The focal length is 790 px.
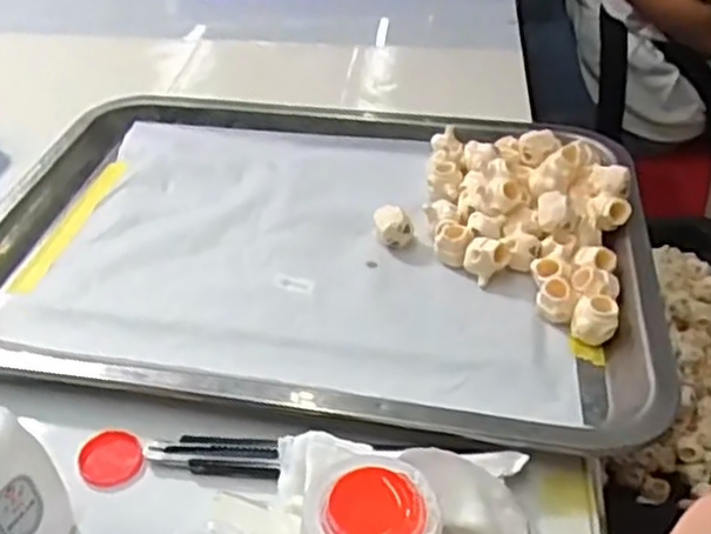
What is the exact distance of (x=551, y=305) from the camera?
380 millimetres

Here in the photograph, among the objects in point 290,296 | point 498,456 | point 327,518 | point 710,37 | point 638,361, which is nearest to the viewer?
point 327,518

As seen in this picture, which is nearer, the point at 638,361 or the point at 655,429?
the point at 655,429

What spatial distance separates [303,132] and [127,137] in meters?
0.12

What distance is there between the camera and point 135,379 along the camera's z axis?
335 mm

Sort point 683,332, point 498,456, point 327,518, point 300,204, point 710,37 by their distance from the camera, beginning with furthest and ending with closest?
point 710,37 > point 683,332 > point 300,204 > point 498,456 > point 327,518

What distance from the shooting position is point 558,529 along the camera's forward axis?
29.8 cm

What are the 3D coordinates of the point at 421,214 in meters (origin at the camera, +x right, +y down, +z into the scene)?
(0.036, -0.029, 0.437)

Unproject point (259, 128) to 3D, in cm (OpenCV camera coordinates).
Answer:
(-6.5, -9.3, 52.9)

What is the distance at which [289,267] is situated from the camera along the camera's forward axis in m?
0.42

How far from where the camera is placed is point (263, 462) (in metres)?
0.31

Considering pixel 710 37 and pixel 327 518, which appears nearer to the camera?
pixel 327 518

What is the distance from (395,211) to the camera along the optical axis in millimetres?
425

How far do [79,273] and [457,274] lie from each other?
0.20 m

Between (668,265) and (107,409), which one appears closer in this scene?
(107,409)

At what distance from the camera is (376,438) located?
1.051 feet

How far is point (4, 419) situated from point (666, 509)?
503mm

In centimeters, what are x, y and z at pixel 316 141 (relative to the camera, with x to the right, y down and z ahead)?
(-2.6, -8.3, 51.9)

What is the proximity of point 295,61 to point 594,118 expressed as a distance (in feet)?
1.64

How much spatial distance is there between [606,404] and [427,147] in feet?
0.71

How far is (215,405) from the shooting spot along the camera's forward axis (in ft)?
1.08

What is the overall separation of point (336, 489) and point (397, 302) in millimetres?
175

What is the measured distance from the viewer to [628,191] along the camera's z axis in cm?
43.2
